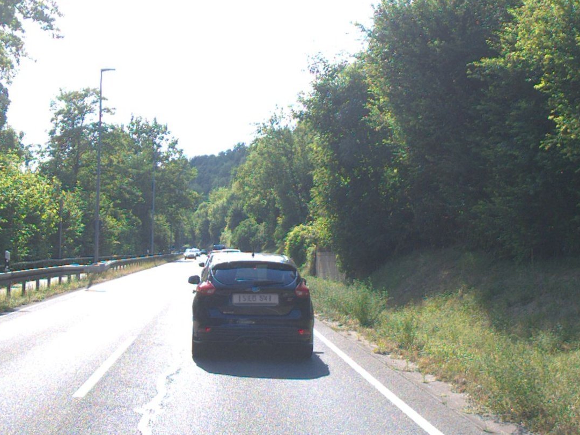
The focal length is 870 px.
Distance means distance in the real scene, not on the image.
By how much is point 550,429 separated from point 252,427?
2.57 meters

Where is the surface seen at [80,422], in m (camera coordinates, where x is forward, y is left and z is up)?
(7.43, 1.83, -1.71)

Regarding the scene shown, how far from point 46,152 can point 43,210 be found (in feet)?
93.3

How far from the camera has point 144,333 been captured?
1533 cm

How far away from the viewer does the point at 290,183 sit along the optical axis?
6796 cm

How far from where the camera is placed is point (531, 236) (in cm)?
1811

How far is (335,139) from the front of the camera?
2980 cm

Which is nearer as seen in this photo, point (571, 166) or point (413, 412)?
point (413, 412)

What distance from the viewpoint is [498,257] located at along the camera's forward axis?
20787mm

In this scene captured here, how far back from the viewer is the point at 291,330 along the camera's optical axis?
1183 centimetres

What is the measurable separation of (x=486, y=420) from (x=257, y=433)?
2180 mm

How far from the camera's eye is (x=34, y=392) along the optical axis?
907 cm

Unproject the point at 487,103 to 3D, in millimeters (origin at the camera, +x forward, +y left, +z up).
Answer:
(18433, -4104, 2267)

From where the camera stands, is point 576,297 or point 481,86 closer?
point 576,297

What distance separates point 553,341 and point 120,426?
7061 millimetres

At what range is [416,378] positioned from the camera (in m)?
10.7

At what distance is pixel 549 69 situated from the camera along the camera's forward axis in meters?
14.7

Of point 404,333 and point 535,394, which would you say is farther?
point 404,333

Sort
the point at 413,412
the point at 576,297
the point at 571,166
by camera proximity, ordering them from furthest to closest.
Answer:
1. the point at 571,166
2. the point at 576,297
3. the point at 413,412

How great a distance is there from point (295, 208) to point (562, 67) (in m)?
52.7

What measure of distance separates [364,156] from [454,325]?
1350 cm

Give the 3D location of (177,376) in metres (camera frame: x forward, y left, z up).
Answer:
(10.38, 1.36, -1.84)

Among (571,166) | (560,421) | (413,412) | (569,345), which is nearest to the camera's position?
(560,421)
